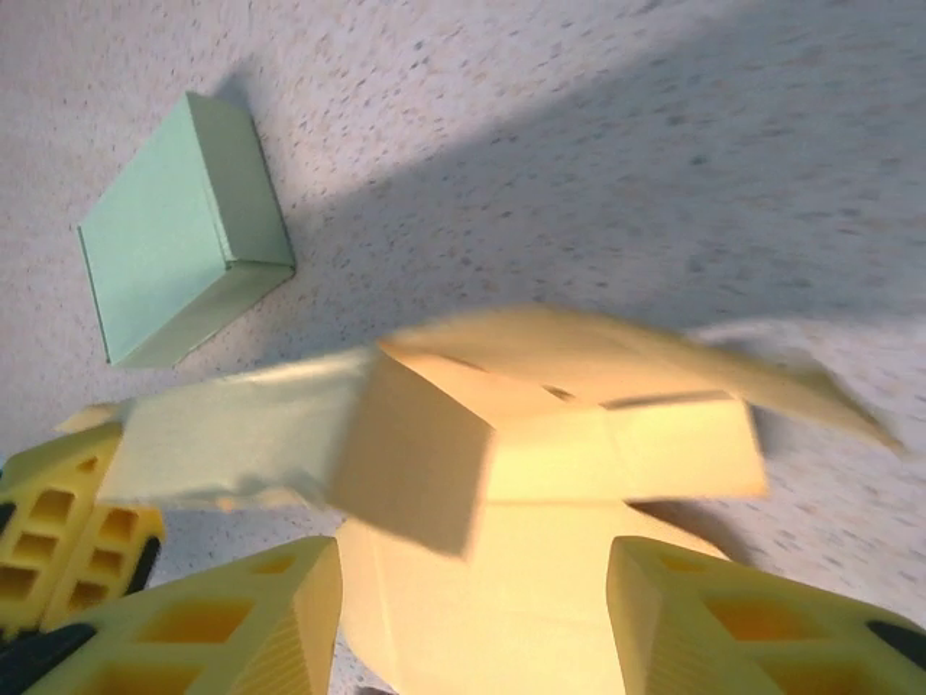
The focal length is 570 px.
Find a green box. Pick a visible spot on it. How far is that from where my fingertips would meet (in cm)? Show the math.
Where the fingertips would meet: at (473, 563), depth ≈ 9.3 cm
Green box: at (184, 242), depth ≈ 30.5 cm
Ahead = object depth − fingertip depth = 30.5 − 9.3 = 21.2 cm
Right of the fingertips ≈ -15.3 cm
Down from the fingertips ≈ -9.5 cm
Straight-line distance = √(ahead² + right² + down²) = √(21.2² + (-15.3)² + (-9.5)²) = 27.8 cm
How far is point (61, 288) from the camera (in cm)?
49.1
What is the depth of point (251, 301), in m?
0.334
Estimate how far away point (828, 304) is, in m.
0.178
